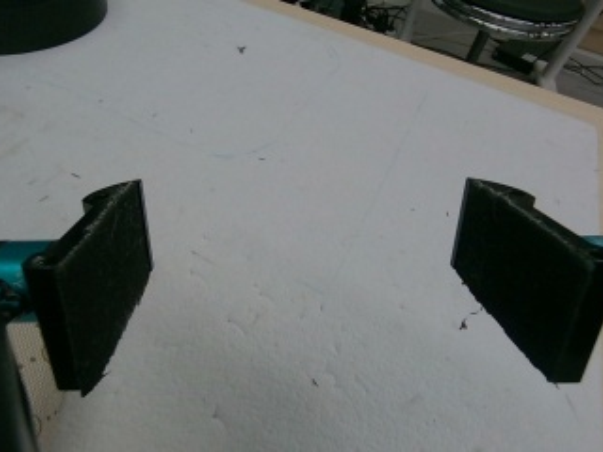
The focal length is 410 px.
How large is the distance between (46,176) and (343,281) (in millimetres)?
165

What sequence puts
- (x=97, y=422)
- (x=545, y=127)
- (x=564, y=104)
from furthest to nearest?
(x=564, y=104) → (x=545, y=127) → (x=97, y=422)

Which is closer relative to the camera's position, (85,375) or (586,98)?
(85,375)

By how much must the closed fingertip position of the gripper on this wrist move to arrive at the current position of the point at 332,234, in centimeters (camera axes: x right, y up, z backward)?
(1.6, 0.2, -10.0)

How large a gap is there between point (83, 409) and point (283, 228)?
0.385 feet

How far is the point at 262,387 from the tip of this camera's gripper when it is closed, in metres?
0.07

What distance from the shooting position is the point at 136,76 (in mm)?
280

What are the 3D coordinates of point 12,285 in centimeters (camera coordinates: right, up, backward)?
(-5.6, -1.1, -7.4)

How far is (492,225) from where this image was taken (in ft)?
0.32

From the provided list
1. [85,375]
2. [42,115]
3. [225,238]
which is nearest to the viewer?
[85,375]

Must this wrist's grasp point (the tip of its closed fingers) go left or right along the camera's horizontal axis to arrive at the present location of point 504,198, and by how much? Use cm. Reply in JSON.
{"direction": "right", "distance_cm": 4.5}

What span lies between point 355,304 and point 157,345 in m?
0.09

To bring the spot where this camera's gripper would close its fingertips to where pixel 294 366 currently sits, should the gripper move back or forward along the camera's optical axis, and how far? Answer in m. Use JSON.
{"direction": "forward", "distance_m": 0.052}

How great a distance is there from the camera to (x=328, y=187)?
236 mm

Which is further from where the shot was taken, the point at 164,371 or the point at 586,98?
the point at 586,98

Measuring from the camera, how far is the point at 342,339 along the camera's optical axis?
176mm

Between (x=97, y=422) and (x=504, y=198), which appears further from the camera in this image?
(x=97, y=422)

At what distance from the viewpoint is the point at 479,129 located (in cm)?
29.8

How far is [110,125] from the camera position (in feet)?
0.80

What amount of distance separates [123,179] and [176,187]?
29 millimetres

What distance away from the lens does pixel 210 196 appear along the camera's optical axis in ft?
0.71

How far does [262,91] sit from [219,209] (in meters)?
0.12

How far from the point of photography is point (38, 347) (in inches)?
5.97

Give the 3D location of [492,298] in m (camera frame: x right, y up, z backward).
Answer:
(0.044, -0.017, -0.098)

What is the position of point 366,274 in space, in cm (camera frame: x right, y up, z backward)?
(3.1, -2.3, -20.1)

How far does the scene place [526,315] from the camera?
8.8cm

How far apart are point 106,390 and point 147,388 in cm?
1.5
